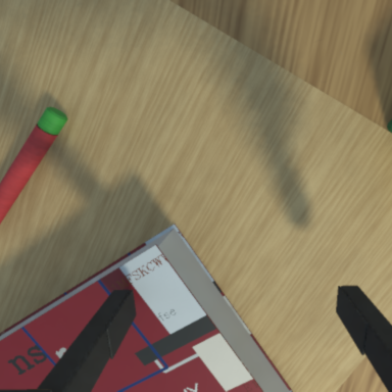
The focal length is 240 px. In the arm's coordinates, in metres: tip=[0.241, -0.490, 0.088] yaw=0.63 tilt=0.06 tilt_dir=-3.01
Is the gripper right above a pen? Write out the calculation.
Pen: pixel (16, 177)
Spot straight below the gripper: (237, 264)
Error right in the image ~ -0.124 m
Error up in the image ~ 0.059 m
Image right, in the arm's axes = (cos(yaw), sin(yaw)) = (cos(0.63), sin(0.63)) = (0.808, 0.589)
Image up, in the arm's axes = (-sin(yaw), cos(yaw)) = (-0.589, 0.808)
Move = error right * image right + error up * image up = -0.124 * (0.808, 0.589) + 0.059 * (-0.589, 0.808) = (-0.135, -0.025) m
Goal = tip + move = (0.241, -0.490) + (-0.135, -0.025) = (0.106, -0.515) m
Length of the move = sqrt((-0.135)**2 + (-0.025)**2) = 0.137 m
Lined up (within 0.02 m)? 0.137 >= 0.02, so no
